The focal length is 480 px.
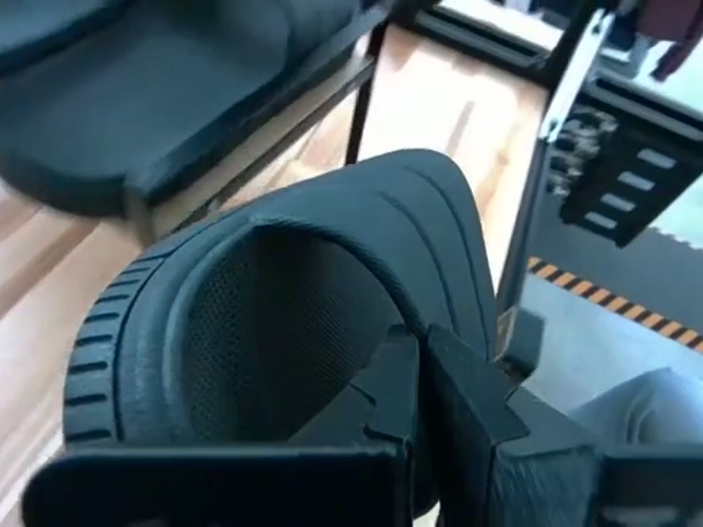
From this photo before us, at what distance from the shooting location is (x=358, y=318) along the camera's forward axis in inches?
5.10

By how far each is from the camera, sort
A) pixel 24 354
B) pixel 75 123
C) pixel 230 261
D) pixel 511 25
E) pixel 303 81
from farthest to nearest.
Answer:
pixel 511 25
pixel 24 354
pixel 303 81
pixel 75 123
pixel 230 261

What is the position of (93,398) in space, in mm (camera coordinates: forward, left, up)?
(95, 50, -26)

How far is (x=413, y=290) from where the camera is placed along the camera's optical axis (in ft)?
0.354

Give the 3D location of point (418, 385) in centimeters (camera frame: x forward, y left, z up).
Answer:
(7.6, -1.1, -2.0)

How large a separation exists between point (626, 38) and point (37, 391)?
70.6 cm

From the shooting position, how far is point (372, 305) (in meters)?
0.129

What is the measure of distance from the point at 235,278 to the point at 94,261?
0.304 metres

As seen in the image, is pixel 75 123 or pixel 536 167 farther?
pixel 536 167

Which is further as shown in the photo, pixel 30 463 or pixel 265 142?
pixel 30 463

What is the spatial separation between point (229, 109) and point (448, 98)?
0.416 meters

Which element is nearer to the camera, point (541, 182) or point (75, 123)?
point (75, 123)

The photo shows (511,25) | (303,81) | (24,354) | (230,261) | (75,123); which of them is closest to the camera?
(230,261)

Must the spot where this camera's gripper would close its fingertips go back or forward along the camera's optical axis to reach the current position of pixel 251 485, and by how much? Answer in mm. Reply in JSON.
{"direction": "back", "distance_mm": 74}

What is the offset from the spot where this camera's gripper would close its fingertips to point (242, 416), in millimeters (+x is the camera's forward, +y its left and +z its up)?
(8, 44, -17)

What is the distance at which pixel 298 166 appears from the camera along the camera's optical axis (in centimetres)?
47.1

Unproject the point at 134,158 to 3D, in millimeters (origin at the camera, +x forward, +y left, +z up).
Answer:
(200, 88, 43)

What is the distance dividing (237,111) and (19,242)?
248 millimetres

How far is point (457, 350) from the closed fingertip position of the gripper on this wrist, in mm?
20

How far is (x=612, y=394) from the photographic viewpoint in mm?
724

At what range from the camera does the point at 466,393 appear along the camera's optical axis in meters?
0.071

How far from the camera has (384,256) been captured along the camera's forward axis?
4.21 inches

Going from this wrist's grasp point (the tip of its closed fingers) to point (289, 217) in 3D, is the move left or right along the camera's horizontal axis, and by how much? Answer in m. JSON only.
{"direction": "left", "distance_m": 0.032}

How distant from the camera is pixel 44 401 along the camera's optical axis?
1.010 ft

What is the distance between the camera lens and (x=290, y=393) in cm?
12.6

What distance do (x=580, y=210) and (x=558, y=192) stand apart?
4.4 centimetres

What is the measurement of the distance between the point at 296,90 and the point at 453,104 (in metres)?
0.371
